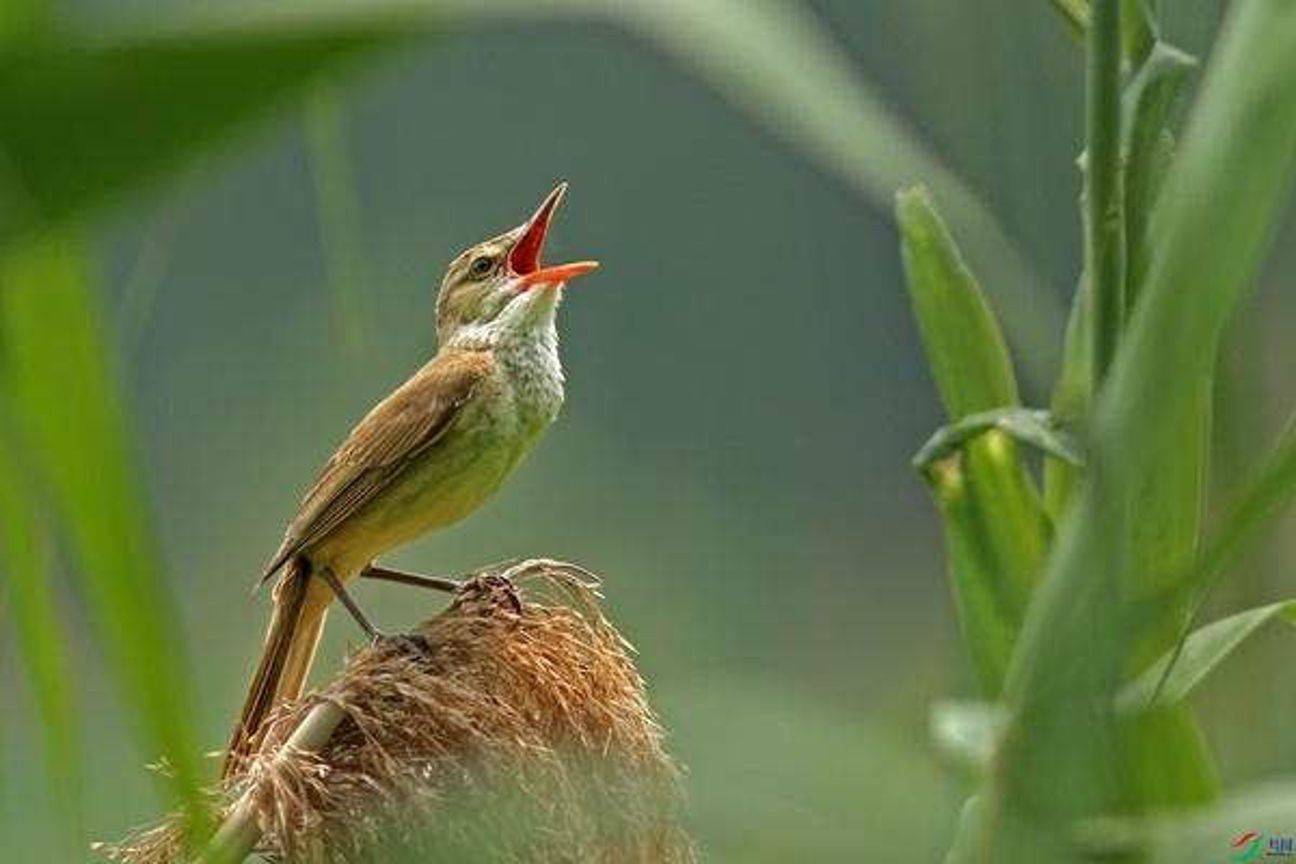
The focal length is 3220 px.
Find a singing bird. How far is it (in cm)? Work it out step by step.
Position in the image: (422, 448)
Endpoints: (223, 772), (564, 184)
Apparent size = sqrt((564 - 223)**2 + (772 - 184)**2) = 680 px
True size ~ 17.5 cm
Distance = focal length * true size / apparent size = 3220 * 17.5 / 680 = 82.9 cm
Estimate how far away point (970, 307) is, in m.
0.510
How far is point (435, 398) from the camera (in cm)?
83.5
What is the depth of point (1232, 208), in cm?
38.5
